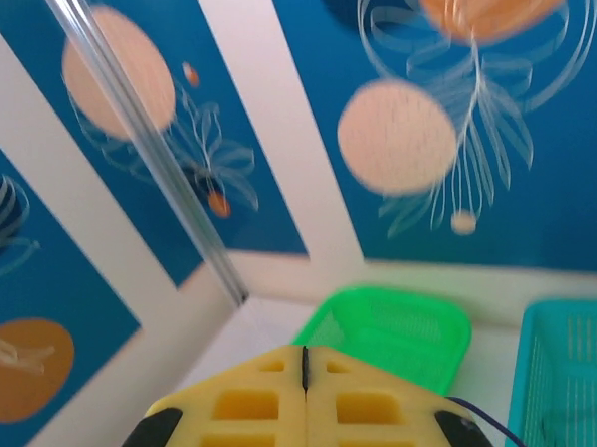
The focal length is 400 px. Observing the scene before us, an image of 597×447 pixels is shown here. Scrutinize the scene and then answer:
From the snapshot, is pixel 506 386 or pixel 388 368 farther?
pixel 388 368

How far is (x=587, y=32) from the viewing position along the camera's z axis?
380mm

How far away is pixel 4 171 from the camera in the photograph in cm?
62.7

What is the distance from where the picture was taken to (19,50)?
0.645 m

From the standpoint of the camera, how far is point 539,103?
1.432 ft

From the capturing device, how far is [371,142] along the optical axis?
575 mm

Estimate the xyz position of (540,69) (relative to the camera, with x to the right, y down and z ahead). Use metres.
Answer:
(0.259, -0.165, 0.417)

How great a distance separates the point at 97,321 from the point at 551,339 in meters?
0.761

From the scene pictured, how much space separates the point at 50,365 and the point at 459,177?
73.0 cm

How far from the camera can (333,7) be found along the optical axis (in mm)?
487

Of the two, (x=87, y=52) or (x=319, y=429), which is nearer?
(x=319, y=429)

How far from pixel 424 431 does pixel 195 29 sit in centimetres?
67.1

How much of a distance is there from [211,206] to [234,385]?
82.7cm

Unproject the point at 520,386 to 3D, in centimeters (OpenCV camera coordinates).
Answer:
(26.4, 19.4, 46.3)

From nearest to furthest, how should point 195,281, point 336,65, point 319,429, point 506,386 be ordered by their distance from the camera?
1. point 319,429
2. point 336,65
3. point 506,386
4. point 195,281

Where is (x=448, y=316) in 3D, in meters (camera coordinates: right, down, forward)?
(0.231, 0.144, 0.604)

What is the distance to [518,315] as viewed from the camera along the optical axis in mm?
628

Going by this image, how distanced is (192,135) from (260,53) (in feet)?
0.820

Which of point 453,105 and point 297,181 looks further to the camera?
point 297,181

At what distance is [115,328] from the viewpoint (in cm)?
76.9

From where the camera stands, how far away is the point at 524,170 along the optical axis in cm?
48.8

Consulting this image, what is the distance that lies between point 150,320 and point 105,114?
0.427 meters

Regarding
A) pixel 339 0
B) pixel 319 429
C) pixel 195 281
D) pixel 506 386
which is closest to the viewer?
pixel 319 429
